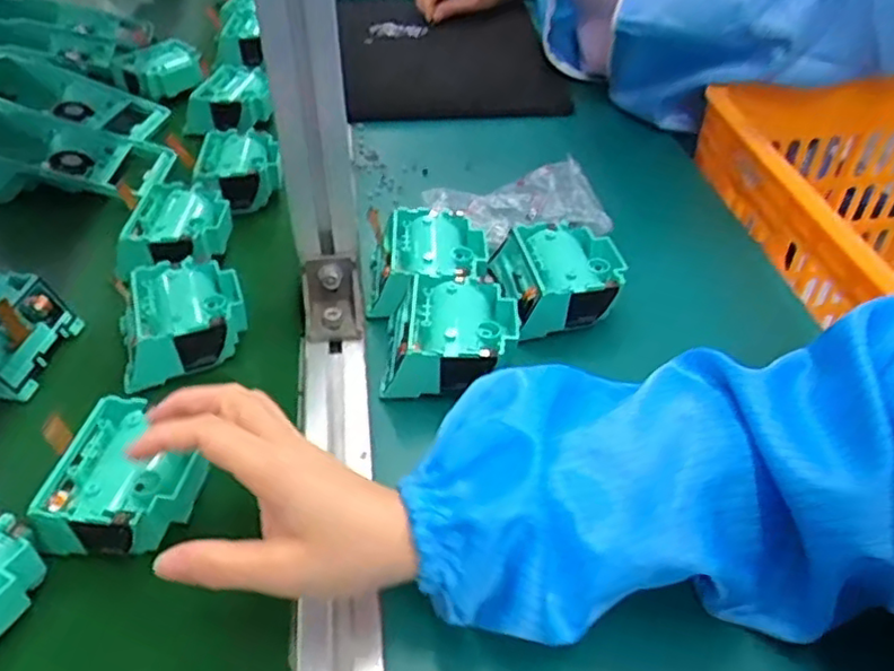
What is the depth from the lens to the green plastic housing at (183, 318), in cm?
45.8
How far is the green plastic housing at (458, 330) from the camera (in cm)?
43.9
